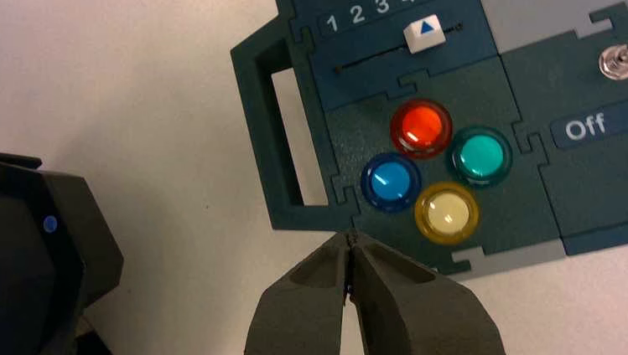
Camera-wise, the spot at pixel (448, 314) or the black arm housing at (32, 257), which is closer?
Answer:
The spot at pixel (448, 314)
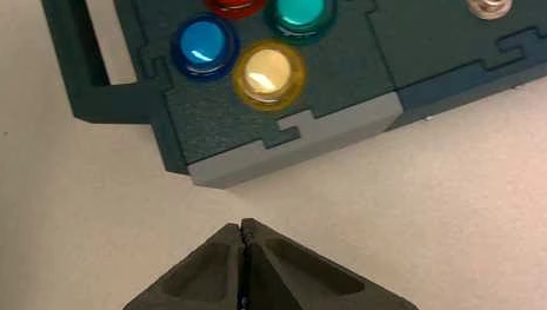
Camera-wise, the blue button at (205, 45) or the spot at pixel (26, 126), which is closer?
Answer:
The blue button at (205, 45)
